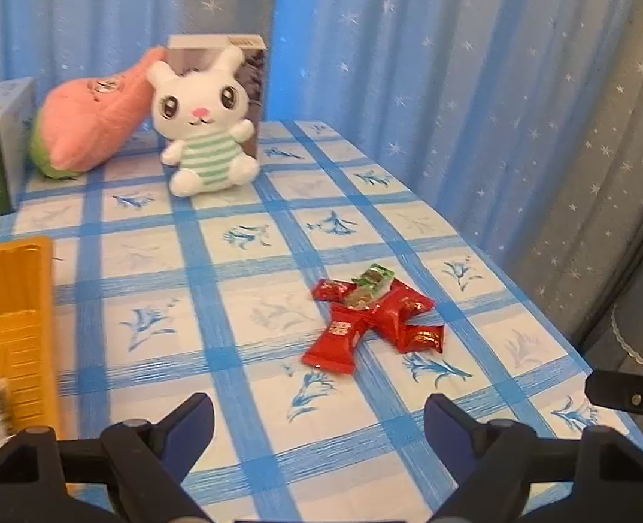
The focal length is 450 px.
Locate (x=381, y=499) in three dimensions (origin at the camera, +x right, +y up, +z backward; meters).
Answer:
(0.043, -0.167, -0.282)

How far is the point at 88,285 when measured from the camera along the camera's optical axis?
0.406 meters

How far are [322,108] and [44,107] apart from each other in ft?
1.748

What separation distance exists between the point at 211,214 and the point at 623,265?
120.7cm

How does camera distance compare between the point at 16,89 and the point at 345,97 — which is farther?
the point at 345,97

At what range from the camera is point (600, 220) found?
1.102 m

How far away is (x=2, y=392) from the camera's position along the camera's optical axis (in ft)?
0.893

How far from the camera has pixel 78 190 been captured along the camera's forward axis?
0.542m

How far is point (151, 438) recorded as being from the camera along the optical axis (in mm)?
94

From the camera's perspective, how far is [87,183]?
1.841ft

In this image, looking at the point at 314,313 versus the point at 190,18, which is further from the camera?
the point at 190,18

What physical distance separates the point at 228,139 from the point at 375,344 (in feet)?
1.034

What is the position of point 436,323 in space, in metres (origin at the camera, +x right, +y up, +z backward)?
(0.116, -0.062, -0.441)

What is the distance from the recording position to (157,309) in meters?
0.398

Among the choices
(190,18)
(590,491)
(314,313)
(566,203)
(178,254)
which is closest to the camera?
(590,491)

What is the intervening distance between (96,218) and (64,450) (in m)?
0.477

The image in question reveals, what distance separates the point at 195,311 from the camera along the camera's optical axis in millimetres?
406

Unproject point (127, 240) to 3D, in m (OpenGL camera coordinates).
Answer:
(-0.218, 0.026, -0.470)

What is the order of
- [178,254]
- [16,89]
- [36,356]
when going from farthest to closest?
[16,89], [178,254], [36,356]

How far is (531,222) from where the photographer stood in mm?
1144

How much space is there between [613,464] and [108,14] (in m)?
0.917

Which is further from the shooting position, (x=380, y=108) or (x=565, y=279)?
(x=565, y=279)

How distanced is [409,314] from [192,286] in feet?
0.704
